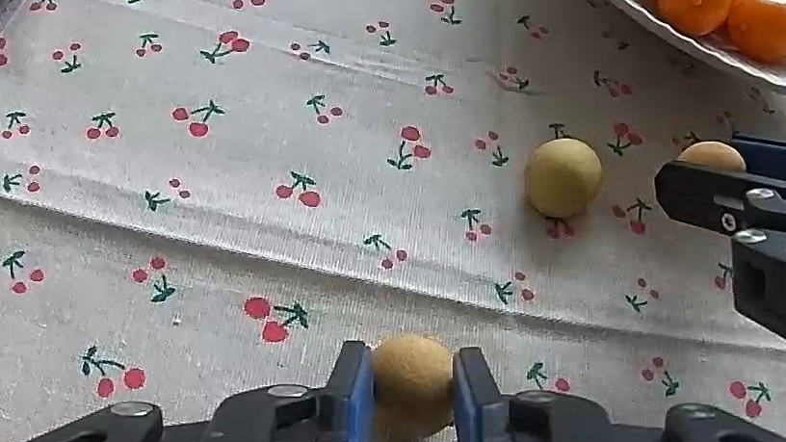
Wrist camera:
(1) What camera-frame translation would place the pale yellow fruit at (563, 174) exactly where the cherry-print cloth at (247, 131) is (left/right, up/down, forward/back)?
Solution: left 4.0 in, up 0.6 in, forward 0.2 in
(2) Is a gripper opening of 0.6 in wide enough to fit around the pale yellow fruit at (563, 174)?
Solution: no
